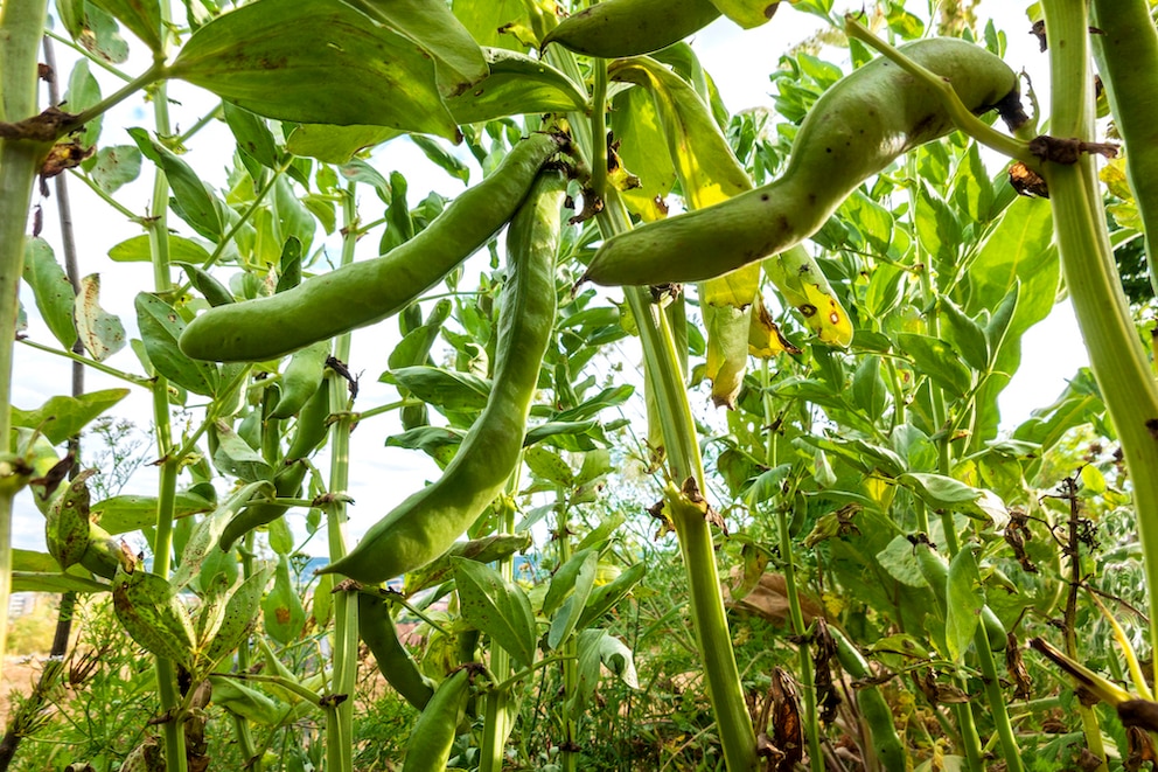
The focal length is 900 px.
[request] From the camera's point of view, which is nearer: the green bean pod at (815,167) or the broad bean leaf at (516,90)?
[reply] The green bean pod.
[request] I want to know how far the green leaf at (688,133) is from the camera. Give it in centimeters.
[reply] About 33.6 cm.
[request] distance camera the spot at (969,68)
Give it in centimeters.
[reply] About 26.3 cm.
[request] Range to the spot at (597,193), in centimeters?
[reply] About 32.1 cm.
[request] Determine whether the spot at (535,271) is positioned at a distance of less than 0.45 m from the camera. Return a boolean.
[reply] True
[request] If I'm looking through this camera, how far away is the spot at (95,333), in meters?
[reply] About 0.374 m.
